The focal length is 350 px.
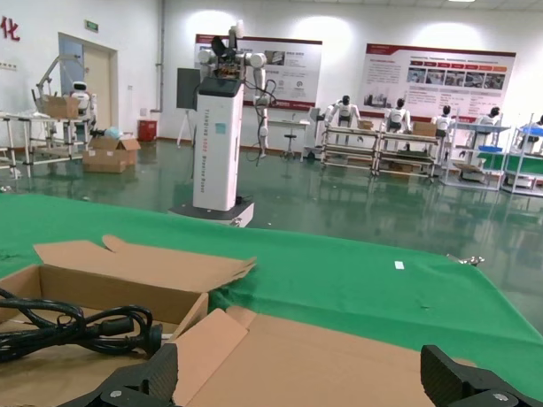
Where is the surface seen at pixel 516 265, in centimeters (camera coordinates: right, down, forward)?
(202.6, 51.6, 281.8)

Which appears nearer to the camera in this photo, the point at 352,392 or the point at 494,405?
the point at 494,405

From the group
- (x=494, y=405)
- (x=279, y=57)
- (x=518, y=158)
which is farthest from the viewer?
(x=279, y=57)

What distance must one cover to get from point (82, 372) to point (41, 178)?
467.8 centimetres

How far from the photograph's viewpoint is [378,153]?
5979 mm

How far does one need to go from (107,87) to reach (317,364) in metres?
6.99

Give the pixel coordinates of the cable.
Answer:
(67,326)

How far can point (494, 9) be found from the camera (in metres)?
5.82

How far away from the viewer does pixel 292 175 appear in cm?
538.5

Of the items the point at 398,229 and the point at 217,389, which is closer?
the point at 217,389

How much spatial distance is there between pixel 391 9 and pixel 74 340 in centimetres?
711.0

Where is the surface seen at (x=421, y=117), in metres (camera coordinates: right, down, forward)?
(2.743, -1.582, 6.341)

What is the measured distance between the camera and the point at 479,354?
1.453 feet

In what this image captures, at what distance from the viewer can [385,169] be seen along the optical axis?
614.1cm

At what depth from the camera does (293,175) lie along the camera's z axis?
5.38 m

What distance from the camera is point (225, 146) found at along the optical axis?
2516 millimetres

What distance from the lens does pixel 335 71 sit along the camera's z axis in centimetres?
642.6

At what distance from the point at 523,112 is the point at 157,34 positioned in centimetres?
697.5
